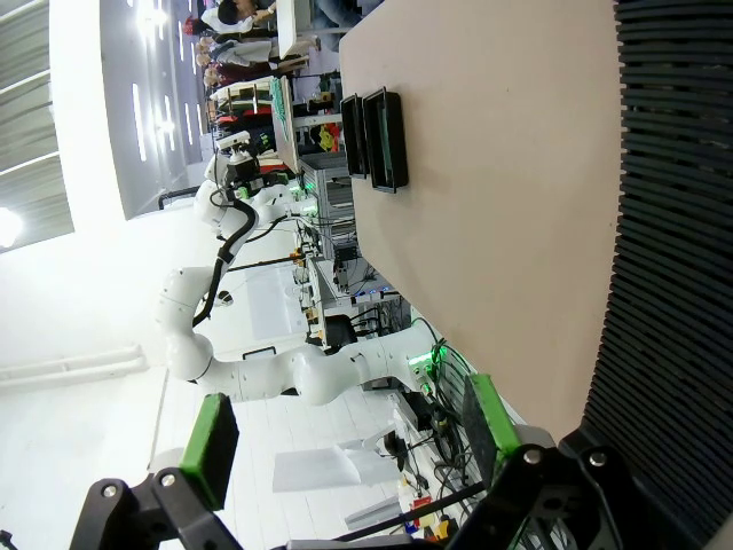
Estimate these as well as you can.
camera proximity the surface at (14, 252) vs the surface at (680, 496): surface at (680, 496)
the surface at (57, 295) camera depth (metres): 3.54
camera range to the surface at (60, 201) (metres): 3.26
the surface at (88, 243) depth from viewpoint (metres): 3.49
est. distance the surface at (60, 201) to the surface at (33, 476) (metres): 2.66
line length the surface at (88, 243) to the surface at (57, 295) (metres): 0.72
